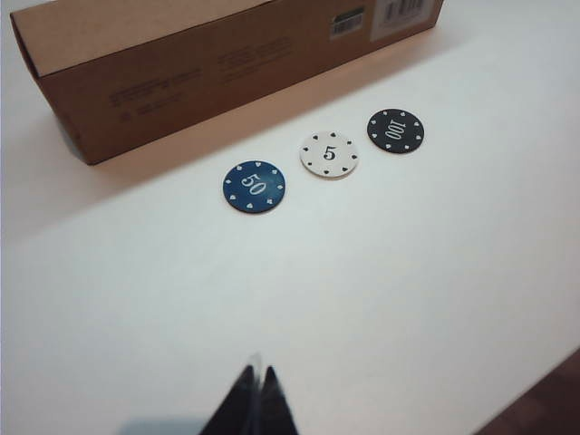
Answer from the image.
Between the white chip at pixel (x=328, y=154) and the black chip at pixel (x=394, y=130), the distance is 5.2 cm.
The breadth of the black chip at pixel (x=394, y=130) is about 3.9 cm.
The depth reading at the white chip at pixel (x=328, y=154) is 26.8 cm.
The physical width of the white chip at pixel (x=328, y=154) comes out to 3.8 cm.
